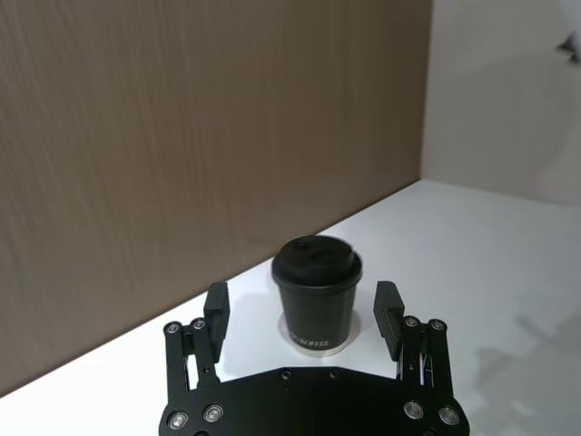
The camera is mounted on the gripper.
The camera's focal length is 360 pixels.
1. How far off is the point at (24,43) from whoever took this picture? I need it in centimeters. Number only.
28.4
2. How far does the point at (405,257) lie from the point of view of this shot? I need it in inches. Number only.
21.5
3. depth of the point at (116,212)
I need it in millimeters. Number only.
377
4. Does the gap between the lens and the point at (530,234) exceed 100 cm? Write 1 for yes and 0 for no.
0
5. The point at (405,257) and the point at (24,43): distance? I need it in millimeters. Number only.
509
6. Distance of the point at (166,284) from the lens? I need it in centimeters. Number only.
44.7
